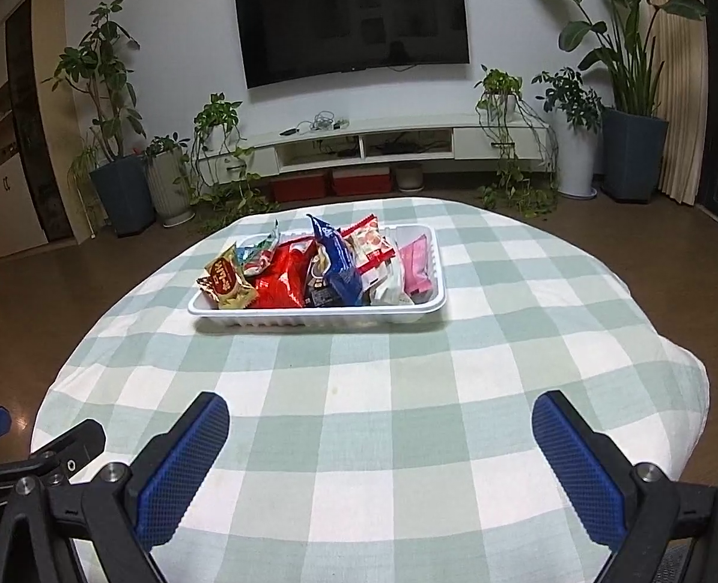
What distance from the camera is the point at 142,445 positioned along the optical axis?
9.88 inches

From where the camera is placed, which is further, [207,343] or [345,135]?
[345,135]

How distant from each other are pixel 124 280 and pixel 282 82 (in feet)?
4.817

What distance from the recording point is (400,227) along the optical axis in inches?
19.24

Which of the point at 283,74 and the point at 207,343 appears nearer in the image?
the point at 207,343

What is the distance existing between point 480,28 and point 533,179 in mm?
965

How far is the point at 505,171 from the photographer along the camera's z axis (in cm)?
178.3

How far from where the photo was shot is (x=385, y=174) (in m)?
2.034

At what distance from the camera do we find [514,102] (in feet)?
5.385

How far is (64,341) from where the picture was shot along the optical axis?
1.274 m

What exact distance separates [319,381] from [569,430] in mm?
240

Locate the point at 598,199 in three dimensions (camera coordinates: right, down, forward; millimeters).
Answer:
(1403, -547, 1783)

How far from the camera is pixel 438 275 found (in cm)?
36.7

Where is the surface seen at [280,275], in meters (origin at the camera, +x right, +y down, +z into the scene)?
(-0.083, -0.017, 0.382)

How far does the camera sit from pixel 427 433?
0.245 metres

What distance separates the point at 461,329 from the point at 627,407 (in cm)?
16.9

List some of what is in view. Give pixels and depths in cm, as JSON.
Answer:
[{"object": "low white cabinet", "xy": [379, 152], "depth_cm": 196.1}, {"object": "pink packet", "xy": [415, 263], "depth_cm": 39.5}, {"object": "wall television", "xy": [352, 17], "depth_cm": 168.4}]

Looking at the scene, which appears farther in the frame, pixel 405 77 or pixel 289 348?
pixel 405 77
